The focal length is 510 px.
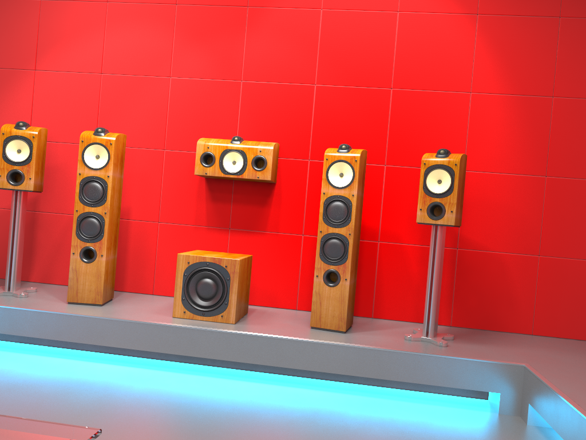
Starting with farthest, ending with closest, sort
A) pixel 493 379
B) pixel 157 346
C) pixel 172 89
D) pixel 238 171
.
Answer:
pixel 172 89 > pixel 238 171 > pixel 157 346 > pixel 493 379

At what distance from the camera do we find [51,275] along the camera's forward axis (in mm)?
3585

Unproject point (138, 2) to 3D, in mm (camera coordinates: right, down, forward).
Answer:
(-1067, -1502, 3511)

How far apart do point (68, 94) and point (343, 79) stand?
1.92 meters

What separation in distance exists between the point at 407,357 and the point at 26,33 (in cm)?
337

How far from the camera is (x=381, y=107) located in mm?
3309

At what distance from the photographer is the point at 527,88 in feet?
10.5

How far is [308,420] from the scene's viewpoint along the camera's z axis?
219 centimetres

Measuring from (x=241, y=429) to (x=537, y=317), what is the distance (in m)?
2.10

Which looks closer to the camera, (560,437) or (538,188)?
(560,437)

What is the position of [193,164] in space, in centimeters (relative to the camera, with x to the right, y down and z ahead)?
(-68, -38, 346)

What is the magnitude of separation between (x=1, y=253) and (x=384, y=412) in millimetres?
2894

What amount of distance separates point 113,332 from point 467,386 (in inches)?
72.0

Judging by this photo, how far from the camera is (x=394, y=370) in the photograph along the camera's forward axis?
2.52m

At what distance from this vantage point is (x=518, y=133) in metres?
3.21

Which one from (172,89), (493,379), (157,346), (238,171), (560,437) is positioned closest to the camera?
(560,437)

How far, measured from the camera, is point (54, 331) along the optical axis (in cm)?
274

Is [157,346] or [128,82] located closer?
[157,346]

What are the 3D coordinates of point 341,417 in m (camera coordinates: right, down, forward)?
(0.21, 0.88, 2.25)

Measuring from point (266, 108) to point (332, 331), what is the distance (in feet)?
5.03

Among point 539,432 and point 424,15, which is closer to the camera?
point 539,432

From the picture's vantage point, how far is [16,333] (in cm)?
276

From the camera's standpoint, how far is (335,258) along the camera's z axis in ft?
9.24
